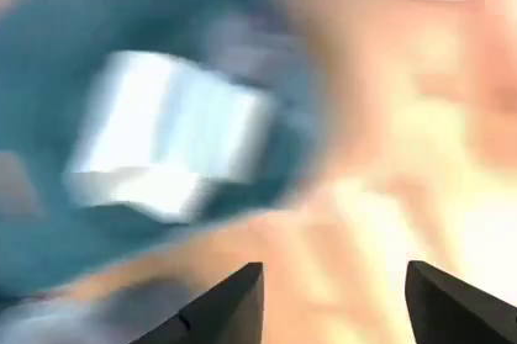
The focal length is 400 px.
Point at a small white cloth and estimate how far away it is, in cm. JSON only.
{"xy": [177, 123], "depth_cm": 30.7}
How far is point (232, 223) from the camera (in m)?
0.376
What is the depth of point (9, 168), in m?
0.319
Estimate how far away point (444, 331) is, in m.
0.083
